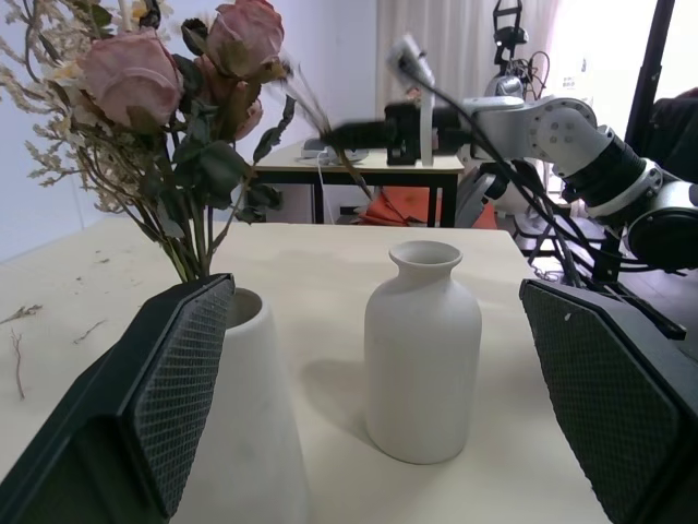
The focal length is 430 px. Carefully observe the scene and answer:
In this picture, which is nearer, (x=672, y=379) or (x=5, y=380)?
(x=672, y=379)

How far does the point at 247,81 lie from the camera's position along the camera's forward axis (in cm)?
19.7

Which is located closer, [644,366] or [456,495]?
[644,366]

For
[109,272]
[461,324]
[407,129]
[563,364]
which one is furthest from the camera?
[109,272]

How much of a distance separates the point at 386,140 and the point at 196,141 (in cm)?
22.8

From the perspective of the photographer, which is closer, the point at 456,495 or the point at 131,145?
the point at 131,145

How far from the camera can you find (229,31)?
0.18 metres

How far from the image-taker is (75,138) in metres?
0.18

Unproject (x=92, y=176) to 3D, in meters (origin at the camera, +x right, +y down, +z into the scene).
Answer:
(-0.113, -0.038, 0.187)

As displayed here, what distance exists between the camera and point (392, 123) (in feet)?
1.24

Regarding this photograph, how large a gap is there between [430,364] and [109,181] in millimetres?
201

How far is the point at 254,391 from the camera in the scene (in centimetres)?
20.1

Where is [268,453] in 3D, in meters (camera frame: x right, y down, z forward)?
(-0.040, 0.095, 0.212)

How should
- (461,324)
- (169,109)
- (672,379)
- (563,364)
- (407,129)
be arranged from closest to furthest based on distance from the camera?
(672,379) → (563,364) → (169,109) → (461,324) → (407,129)

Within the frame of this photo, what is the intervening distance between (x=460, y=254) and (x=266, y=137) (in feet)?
0.43

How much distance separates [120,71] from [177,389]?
152mm

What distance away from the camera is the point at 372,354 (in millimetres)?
289

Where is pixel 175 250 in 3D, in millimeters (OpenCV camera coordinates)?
(-83, -6, 203)

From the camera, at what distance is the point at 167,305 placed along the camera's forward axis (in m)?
0.08

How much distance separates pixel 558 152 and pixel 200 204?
307 mm

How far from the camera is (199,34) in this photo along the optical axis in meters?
0.19

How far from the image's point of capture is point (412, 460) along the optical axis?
0.29 m

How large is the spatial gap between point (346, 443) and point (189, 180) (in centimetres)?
21.8
